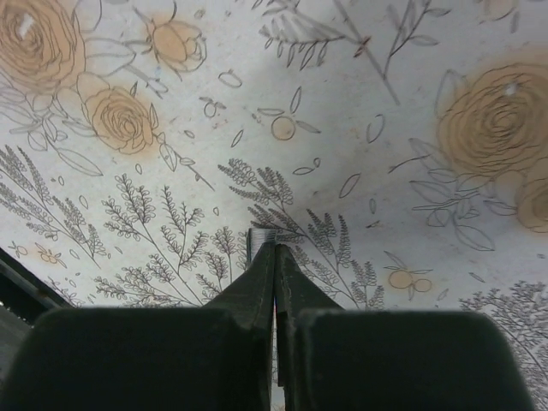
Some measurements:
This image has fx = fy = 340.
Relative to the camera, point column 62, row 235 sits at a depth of 16.9 cm.
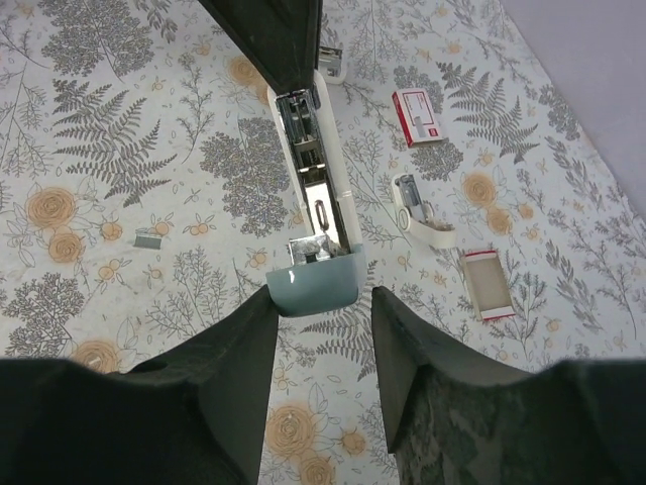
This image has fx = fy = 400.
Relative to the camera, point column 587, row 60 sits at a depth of 45.8 cm.
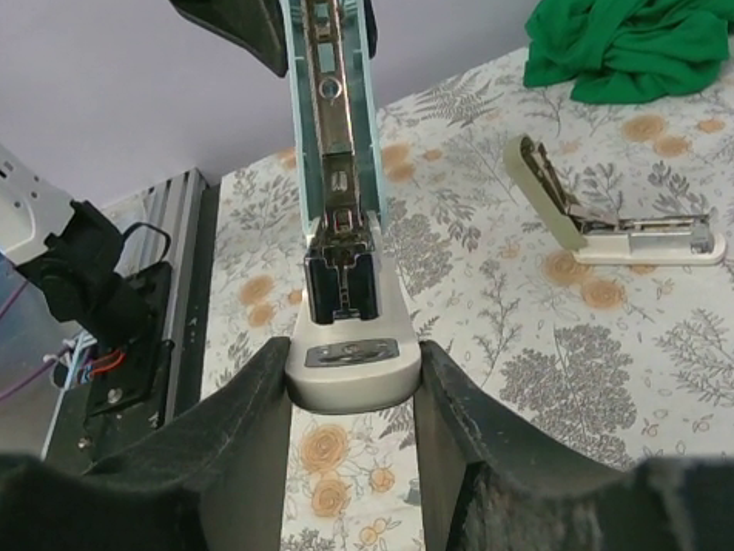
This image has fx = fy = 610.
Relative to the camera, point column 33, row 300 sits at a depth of 78.2 cm.
